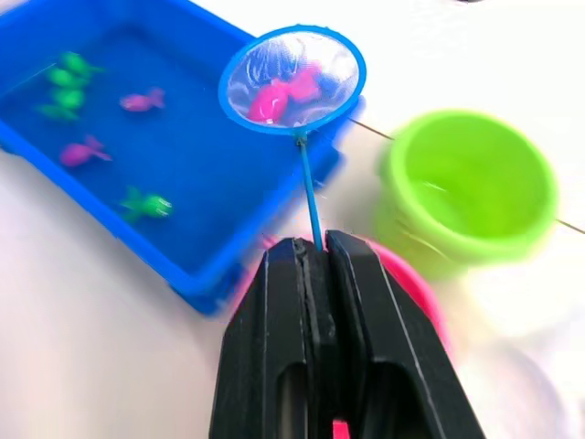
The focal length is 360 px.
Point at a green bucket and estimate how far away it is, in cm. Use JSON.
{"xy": [470, 198], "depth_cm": 27.6}
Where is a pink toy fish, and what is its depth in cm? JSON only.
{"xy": [76, 155], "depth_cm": 28.3}
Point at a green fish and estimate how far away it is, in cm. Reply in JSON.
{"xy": [153, 206], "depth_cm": 26.6}
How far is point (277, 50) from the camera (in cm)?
18.1
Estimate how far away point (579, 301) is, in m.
0.265
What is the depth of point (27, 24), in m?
0.284
